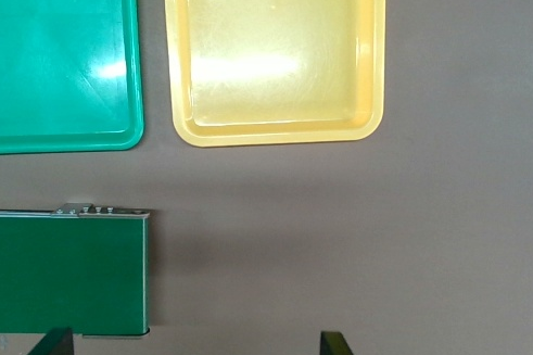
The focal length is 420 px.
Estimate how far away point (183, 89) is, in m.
0.527
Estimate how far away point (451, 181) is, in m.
0.570
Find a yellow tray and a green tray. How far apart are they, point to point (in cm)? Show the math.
Yellow tray: pixel (275, 8), depth ≈ 52.5 cm
Green tray: pixel (28, 7), depth ≈ 51.5 cm
Gap across the image ≈ 30.5 cm
Depth gap = 52.5 - 51.5 = 1.0 cm
Straight-line distance = √(gap across the image² + depth gap²) = √(30.5² + 1.0²) = 30.5 cm
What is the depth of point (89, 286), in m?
0.510
